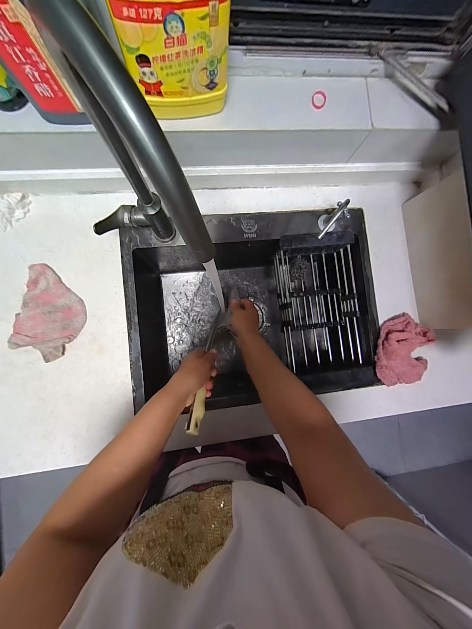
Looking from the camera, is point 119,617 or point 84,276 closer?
point 119,617

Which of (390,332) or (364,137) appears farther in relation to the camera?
(390,332)

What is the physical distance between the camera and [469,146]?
0.386m

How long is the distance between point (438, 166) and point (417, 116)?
0.568 ft

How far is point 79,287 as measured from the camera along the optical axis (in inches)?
18.94

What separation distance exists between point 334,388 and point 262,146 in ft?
1.836

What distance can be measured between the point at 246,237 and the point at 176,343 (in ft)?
1.230

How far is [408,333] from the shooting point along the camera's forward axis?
53.2 centimetres

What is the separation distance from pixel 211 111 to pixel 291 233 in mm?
285

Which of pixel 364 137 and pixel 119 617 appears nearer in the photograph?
pixel 119 617

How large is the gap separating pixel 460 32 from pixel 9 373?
1094mm

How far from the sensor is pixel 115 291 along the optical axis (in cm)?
49.1

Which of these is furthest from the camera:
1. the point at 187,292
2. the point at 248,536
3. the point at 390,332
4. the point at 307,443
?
the point at 187,292

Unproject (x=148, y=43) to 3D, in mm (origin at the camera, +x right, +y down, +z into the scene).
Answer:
(-109, -337, 282)

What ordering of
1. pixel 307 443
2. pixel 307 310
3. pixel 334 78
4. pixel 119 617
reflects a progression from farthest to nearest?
pixel 307 310 → pixel 334 78 → pixel 307 443 → pixel 119 617

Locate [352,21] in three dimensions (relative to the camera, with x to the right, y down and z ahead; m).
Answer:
(0.209, -0.526, 0.407)

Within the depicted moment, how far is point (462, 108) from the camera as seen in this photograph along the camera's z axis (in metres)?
0.391

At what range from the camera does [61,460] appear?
1.532 feet

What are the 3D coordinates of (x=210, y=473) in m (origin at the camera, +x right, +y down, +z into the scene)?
(-0.044, 0.272, 0.388)

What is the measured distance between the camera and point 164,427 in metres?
0.332

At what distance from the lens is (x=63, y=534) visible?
0.230 meters

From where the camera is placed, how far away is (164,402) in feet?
1.105

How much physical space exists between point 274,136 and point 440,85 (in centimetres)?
35.3
